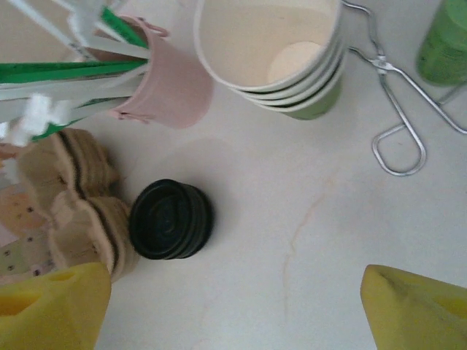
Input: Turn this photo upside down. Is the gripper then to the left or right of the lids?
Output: left
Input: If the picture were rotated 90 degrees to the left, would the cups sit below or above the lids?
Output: above
